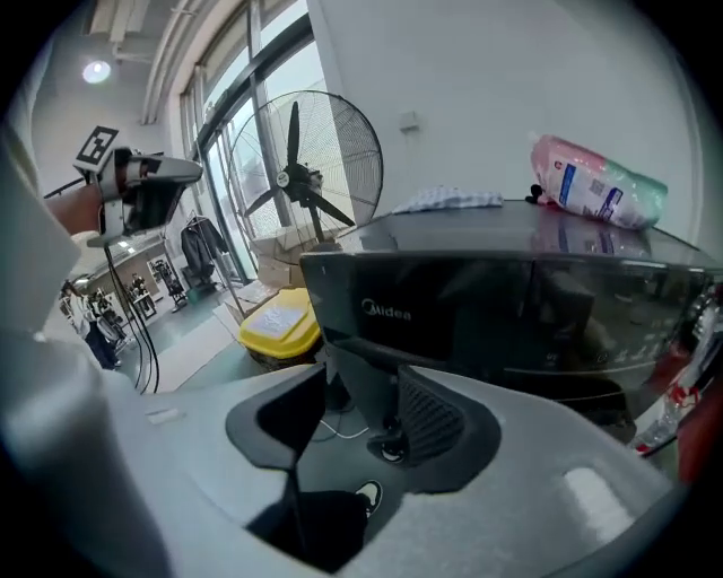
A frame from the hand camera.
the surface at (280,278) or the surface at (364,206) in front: the surface at (364,206)
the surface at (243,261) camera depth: 253.3 cm
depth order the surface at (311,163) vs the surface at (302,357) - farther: the surface at (311,163)
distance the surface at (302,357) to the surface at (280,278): 83.4 cm
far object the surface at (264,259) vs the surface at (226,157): the surface at (226,157)
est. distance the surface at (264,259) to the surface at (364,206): 103.3 cm
